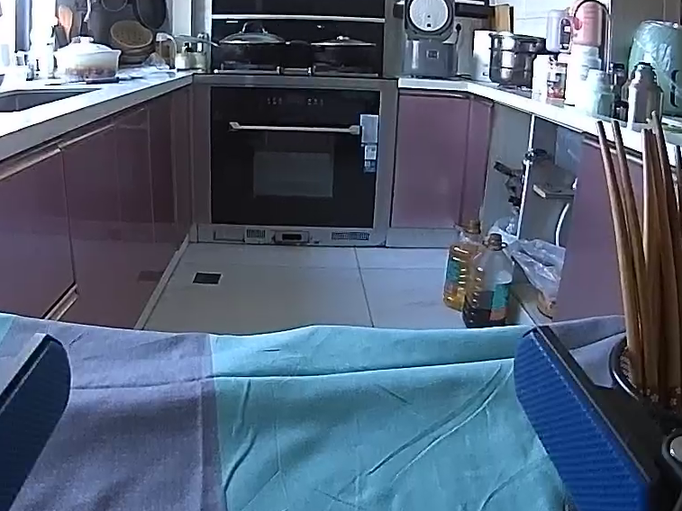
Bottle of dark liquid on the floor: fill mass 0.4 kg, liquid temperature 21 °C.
Can you estimate how wide the oven at x=299, y=156 actually is?
Answer:
3ft
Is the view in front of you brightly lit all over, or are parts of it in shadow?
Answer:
Parts are in shadow
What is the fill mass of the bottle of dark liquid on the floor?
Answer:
0.4 kg
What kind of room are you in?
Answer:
A kitchen
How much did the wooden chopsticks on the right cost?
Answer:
I can't tell their price from a photo.
